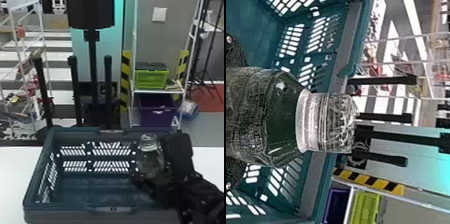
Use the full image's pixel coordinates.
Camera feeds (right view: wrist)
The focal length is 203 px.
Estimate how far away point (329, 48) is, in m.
0.407
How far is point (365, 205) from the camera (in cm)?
161.0
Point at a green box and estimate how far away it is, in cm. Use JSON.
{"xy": [366, 207], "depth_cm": 160.3}
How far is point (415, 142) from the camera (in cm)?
113.1
